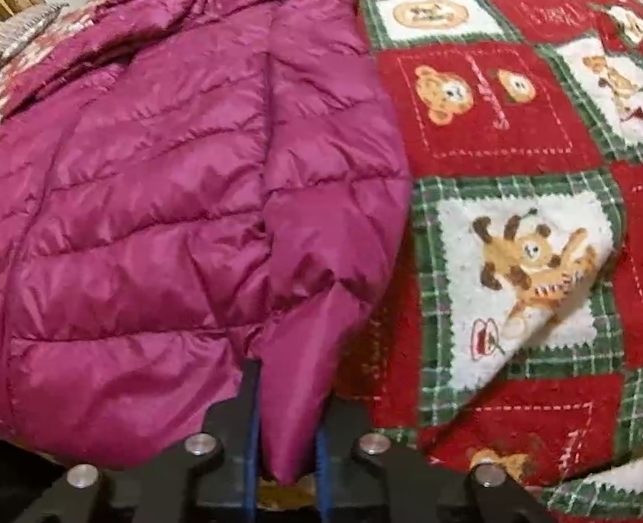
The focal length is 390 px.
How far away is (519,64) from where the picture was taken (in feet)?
0.545

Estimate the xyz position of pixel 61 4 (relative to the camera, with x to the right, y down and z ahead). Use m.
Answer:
(-1.205, -1.275, 1.217)

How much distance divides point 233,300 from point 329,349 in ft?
0.162

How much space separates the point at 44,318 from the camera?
14.2 cm

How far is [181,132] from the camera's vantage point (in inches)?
7.03

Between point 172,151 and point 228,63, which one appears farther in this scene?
point 228,63

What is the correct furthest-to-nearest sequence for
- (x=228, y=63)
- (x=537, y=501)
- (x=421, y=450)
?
(x=228, y=63) > (x=421, y=450) > (x=537, y=501)

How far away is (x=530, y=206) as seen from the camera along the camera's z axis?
13.3 centimetres

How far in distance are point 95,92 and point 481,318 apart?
1.038 ft

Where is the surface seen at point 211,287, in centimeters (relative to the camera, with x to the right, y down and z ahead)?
(-4.0, 1.0, 13.6)

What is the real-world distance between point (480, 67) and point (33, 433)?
0.945 ft

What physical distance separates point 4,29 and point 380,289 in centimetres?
187.3

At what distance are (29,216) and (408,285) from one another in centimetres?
21.2

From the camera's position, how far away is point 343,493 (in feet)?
0.217

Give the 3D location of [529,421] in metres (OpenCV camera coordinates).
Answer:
(0.077, 0.056, 0.115)

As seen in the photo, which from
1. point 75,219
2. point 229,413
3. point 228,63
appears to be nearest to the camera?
point 229,413

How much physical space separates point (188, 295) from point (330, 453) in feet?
0.276

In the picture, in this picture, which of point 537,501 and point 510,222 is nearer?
point 537,501

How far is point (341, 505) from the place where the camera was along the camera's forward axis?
63 millimetres

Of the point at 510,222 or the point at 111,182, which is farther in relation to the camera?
the point at 111,182

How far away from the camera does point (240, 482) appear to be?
0.066 meters

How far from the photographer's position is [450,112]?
16.1 centimetres

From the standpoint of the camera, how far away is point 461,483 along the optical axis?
0.067 metres
